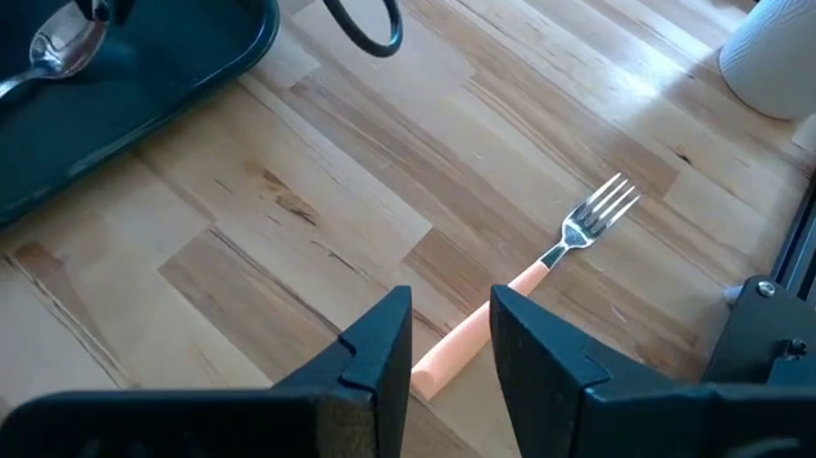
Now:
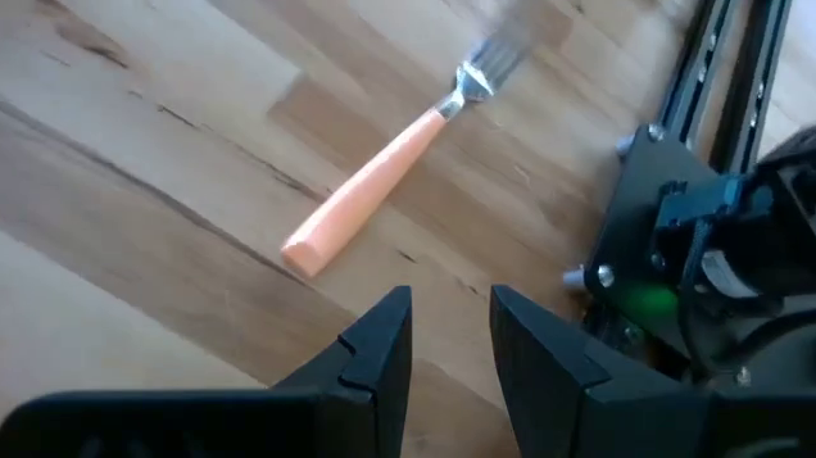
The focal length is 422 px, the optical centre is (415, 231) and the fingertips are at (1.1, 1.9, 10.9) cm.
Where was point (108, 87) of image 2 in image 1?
[301, 239]
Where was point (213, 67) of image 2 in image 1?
[370, 223]
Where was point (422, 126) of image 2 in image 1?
[529, 275]
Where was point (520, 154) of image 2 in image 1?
[619, 298]
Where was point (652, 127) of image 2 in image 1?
[762, 282]
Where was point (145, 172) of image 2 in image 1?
[317, 303]
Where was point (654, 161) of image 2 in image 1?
[766, 316]
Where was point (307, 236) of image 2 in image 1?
[427, 365]
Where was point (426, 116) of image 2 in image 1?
[532, 265]
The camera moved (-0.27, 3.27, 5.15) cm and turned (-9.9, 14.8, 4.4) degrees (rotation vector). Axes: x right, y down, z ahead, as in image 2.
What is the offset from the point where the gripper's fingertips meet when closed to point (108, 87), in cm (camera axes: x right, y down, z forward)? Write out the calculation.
In image 1: (301, 239)
Lens distortion: small
Without the rotation = (301, 239) rotated by (9.9, -14.8, -4.4) degrees = (168, 176)
Shift in y = 176 - 87 = 89 px
Pixels from centre = 176 - 231 = -55 px
Depth = (focal length × move down - pixels from centre × move ahead) / shift = (422 × 3.27 - (-55) × 5.15) / 89 = (1379.94 - (-283.25)) / 89 = 1663.19 / 89 = 18.7 cm
Right of the camera ≈ -13.8 cm
Down from the camera ≈ -6.4 cm
Offset = (right, down, depth) - fingertips = (-13.8, -6.4, 18.7) - (1.1, 1.9, 10.9) = (-14.9, -8.3, 7.8) cm
Between the fingers? no
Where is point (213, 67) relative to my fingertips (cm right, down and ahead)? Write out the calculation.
In image 1: (370, 223)
Lens distortion: small
Without the rotation = (370, 223) rotated by (9.9, -14.8, -4.4) degrees = (248, 154)
Shift in y = 154 - 67 = 87 px
Pixels from centre = 154 - 231 = -77 px
Depth = (focal length × move down - pixels from centre × move ahead) / shift = (422 × 3.27 - (-77) × 5.15) / 87 = (1379.94 - (-396.55)) / 87 = 1776.49 / 87 = 20.4 cm
Right of the camera ≈ -9.9 cm
Down from the camera ≈ -8.1 cm
Offset = (right, down, depth) - fingertips = (-9.9, -8.1, 20.4) - (1.1, 1.9, 10.9) = (-11.0, -10.0, 9.5) cm
Between the fingers? no
